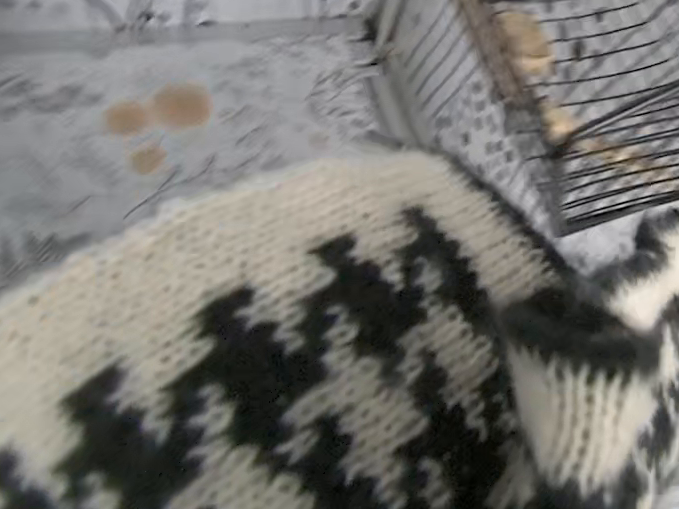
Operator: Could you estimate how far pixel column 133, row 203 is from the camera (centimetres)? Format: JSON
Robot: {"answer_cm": 57.8}
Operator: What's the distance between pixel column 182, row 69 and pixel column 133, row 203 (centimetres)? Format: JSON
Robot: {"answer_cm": 12.3}
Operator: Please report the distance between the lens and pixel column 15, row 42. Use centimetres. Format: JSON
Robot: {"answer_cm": 61.8}
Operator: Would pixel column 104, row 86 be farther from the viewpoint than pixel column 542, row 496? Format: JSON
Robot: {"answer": true}
